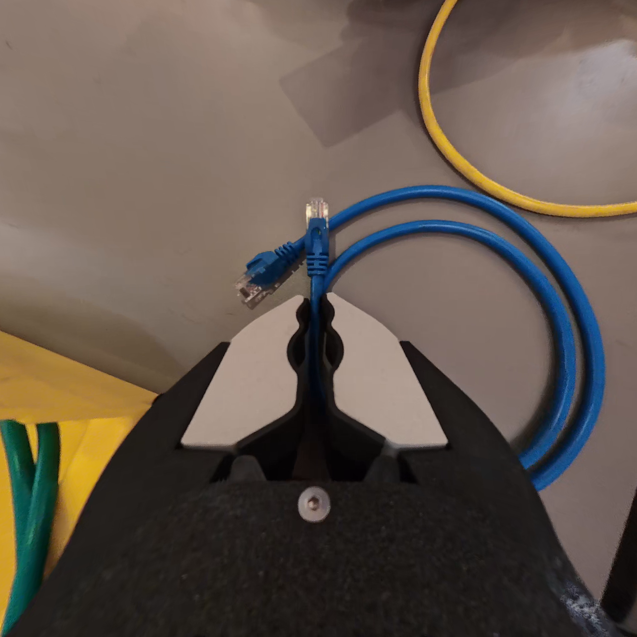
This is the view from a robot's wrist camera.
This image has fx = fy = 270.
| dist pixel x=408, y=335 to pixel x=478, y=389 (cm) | 4.2 |
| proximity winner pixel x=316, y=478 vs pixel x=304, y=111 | pixel x=316, y=478 |
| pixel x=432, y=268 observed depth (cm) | 14.6 |
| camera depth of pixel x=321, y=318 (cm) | 13.7 |
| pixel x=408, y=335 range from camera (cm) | 14.0 |
